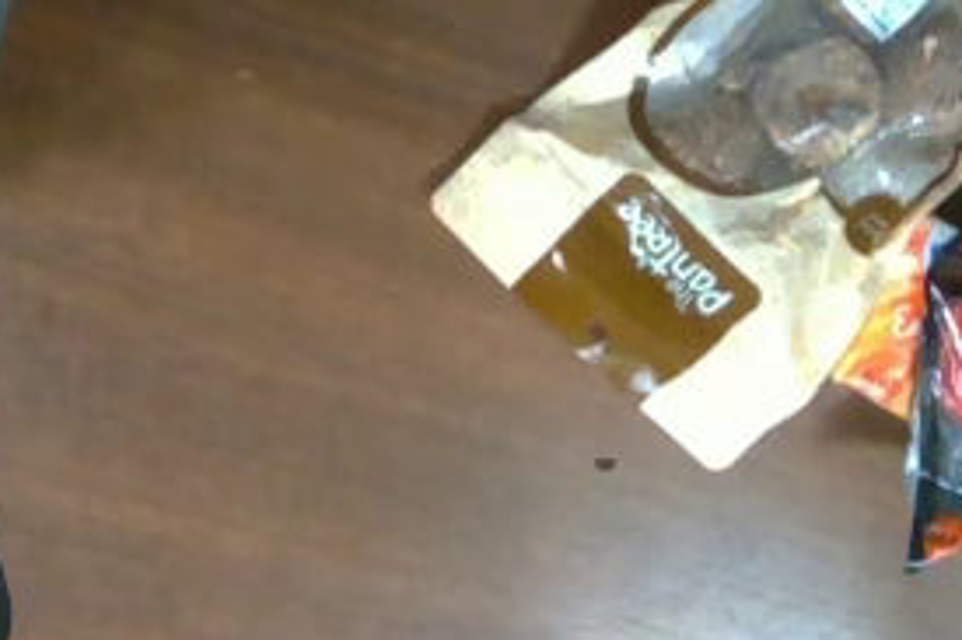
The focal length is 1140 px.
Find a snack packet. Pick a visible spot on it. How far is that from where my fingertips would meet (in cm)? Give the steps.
Where the fingertips would meet: pixel (561, 558), depth ≈ 9.5 cm
Snack packet: pixel (687, 204), depth ≈ 41.8 cm
Ahead = object depth − fingertip depth = 41.8 − 9.5 = 32.3 cm
Right of the fingertips ≈ 4.3 cm
Down from the fingertips ≈ -1.6 cm
Total distance = √(ahead² + right² + down²) = √(32.3² + 4.3² + (-1.6)²) = 32.6 cm
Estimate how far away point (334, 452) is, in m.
0.431
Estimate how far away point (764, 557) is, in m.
0.472
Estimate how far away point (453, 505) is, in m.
0.443
